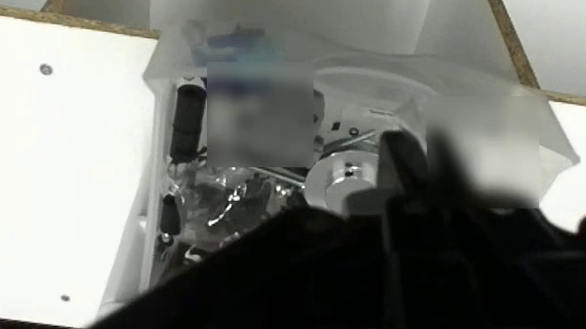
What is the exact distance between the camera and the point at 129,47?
0.414 meters

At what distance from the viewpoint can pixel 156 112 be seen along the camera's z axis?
0.893ft

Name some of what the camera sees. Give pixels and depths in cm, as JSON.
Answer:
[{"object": "drawer", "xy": [152, 180], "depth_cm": 29.5}]

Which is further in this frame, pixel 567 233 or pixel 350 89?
pixel 350 89

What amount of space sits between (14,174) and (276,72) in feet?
0.991

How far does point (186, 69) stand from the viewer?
0.254m

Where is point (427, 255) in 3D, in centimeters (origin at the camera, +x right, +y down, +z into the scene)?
(2.0, 1.4, 10.4)

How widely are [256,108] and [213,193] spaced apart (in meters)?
0.053

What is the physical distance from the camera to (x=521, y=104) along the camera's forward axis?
26.9cm

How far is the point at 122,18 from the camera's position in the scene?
603mm

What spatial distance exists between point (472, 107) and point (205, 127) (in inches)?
4.49

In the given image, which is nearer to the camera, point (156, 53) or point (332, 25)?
point (156, 53)

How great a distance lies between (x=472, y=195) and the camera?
13.4cm

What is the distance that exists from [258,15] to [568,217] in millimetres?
405

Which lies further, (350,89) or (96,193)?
(96,193)

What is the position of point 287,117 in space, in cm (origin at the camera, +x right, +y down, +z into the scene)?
(-0.2, -2.0, 28.5)

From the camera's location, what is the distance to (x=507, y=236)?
4.65 inches

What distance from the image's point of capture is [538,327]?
3.83 inches
